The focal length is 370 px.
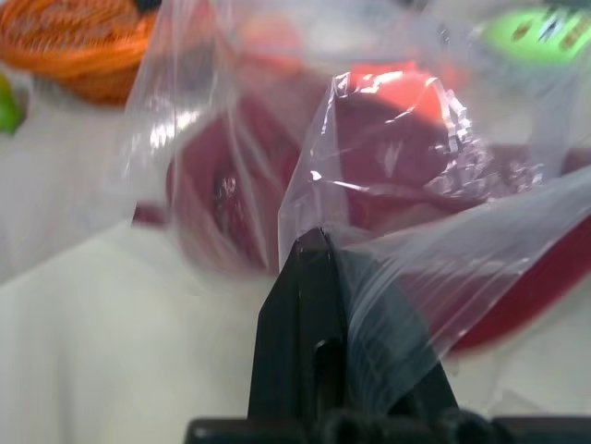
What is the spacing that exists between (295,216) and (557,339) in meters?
0.150

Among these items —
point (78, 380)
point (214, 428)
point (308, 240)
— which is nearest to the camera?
point (214, 428)

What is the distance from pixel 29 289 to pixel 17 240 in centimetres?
5.2

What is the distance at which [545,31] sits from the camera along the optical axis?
29.5 centimetres

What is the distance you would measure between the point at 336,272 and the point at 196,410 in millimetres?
143

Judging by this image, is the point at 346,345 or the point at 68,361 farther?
the point at 68,361

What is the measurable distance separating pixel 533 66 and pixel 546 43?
0.030 m

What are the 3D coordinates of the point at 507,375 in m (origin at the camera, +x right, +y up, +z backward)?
(0.102, -0.072, -0.171)

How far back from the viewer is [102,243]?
243mm

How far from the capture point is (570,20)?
0.961 feet

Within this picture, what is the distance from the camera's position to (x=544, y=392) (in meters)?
0.169

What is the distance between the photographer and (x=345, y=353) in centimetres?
6.2

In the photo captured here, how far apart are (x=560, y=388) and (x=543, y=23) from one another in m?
0.284

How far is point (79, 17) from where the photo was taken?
1.332 feet

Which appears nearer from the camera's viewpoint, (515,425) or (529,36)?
(515,425)

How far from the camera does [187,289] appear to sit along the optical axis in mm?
212

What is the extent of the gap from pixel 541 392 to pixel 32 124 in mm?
449

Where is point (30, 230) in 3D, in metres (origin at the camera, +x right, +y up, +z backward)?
(-0.192, -0.005, -0.267)

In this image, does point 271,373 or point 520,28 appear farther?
point 520,28

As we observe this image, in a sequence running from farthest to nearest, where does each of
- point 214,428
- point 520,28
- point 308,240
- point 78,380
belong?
1. point 520,28
2. point 78,380
3. point 308,240
4. point 214,428

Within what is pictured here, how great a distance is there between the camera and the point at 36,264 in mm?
247

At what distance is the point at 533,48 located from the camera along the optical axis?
0.966 ft

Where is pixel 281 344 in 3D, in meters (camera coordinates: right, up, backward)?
(-0.002, -0.020, -0.062)
